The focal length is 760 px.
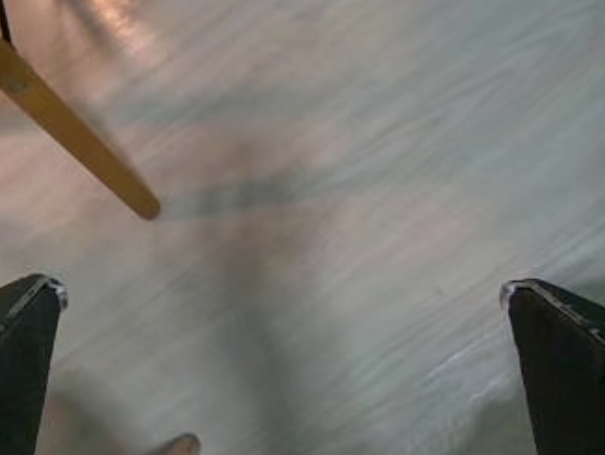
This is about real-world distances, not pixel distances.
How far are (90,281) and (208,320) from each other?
124mm

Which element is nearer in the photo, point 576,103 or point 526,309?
point 526,309

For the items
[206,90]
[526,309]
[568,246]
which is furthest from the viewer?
[206,90]

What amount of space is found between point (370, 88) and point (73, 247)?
0.314m

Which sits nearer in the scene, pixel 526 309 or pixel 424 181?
pixel 526 309

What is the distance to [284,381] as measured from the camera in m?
0.651

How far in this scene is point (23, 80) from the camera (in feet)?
1.690

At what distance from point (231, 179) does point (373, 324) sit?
0.591 ft

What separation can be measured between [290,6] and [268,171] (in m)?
0.157

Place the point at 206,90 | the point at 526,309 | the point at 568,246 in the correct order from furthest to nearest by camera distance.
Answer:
the point at 206,90 → the point at 568,246 → the point at 526,309

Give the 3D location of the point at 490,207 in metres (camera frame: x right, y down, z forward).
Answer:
(0.153, -0.017, 0.639)

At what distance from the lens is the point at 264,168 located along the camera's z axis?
0.678 metres

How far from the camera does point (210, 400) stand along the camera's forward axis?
2.169ft

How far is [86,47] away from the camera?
0.727 metres

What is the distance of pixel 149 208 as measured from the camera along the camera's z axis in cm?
68.5

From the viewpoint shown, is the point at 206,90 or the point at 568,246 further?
the point at 206,90

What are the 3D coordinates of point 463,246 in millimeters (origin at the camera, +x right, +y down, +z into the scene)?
(130, 15, 639)

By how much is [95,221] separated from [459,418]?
1.208 ft

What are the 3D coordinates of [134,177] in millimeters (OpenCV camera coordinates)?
(-151, -45, 665)

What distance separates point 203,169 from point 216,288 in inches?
4.31

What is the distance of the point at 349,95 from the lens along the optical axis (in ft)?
2.204

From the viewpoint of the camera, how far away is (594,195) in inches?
24.61

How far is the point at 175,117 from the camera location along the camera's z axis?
0.700m
